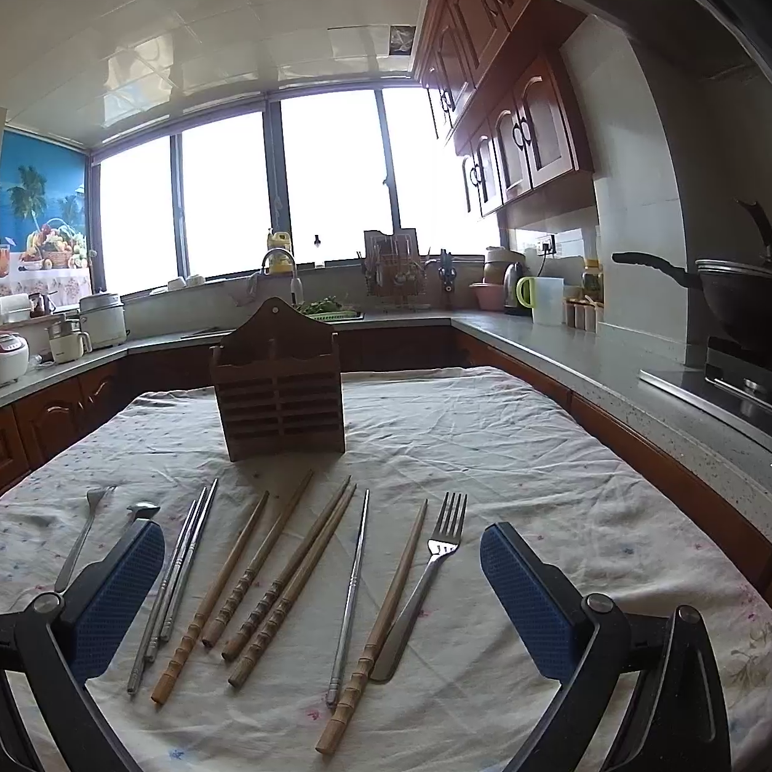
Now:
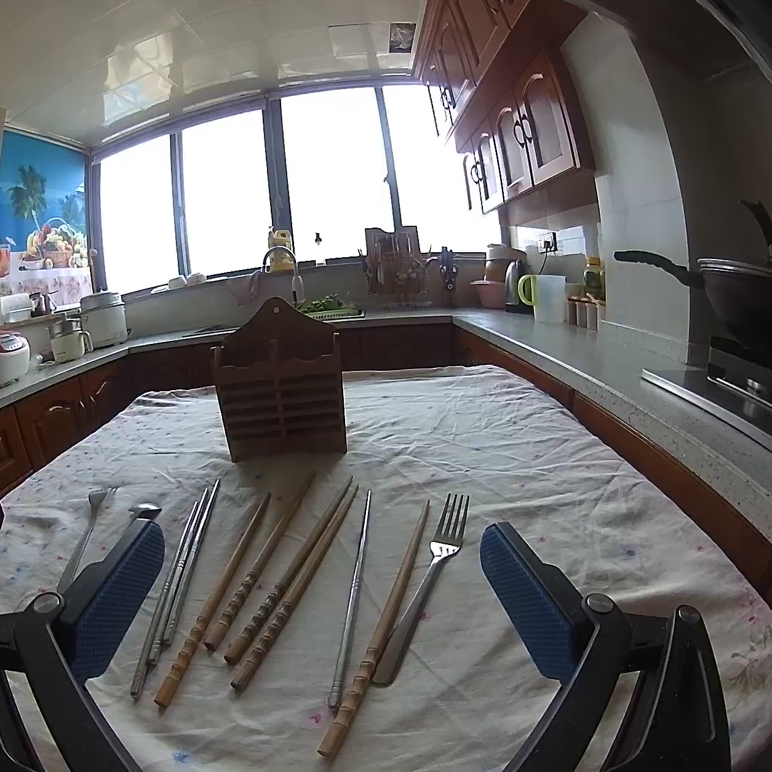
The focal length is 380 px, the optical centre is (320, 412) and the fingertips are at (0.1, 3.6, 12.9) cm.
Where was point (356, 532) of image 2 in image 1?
[354, 530]
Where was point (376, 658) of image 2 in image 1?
[374, 655]
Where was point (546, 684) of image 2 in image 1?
[545, 682]
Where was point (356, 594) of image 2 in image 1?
[354, 591]
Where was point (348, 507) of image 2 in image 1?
[346, 506]
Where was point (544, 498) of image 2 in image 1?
[542, 497]
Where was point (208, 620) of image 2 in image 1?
[206, 617]
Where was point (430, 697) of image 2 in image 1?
[428, 694]
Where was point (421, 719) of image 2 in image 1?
[419, 716]
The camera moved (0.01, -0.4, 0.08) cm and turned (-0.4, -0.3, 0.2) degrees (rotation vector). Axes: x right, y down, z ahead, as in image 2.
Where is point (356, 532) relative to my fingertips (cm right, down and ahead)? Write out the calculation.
Match in image 1: (354, 530)
Lens distortion: small
With the camera's turn undone = (354, 530) rotated by (0.4, 0.3, -0.2) degrees = (356, 527)
Disparity in y = 527 − 532 = -5 px, too small to triangulate
Depth by eye ≈ 29.9 cm
Right of the camera ≈ 2.9 cm
Down from the camera ≈ 9.8 cm
Offset = (right, down, depth) − fingertips = (2.9, 9.8, 29.9) − (0.1, 3.6, 12.9) = (2.8, 6.2, 17.0) cm
If I closed now, would that point be between the fingertips? no
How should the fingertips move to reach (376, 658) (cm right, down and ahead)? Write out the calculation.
Match in image 1: (374, 655)
Lens distortion: too large to triangulate
Depth by eye ≈ 17.4 cm
Right of the camera ≈ 3.1 cm
Down from the camera ≈ 13.4 cm
Offset = (right, down, depth) − fingertips = (3.1, 13.4, 17.4) − (0.1, 3.6, 12.9) = (3.0, 9.8, 4.5) cm
If I closed now, would that point be between the fingertips? no
